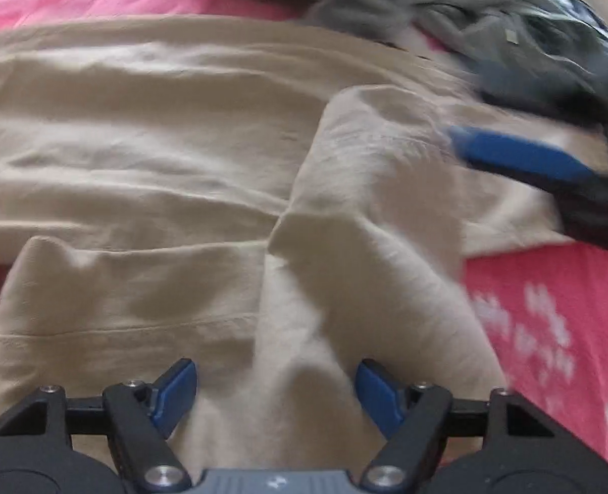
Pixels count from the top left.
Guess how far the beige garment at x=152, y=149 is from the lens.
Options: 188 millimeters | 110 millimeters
188 millimeters
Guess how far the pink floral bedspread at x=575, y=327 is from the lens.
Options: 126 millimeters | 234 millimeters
234 millimeters
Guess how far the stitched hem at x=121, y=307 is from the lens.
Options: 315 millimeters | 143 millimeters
143 millimeters
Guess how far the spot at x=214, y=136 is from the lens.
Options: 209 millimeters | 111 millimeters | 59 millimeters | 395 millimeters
209 millimeters
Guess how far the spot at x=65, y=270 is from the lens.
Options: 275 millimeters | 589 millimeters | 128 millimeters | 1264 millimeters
128 millimeters
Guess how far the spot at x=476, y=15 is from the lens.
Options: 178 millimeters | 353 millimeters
353 millimeters
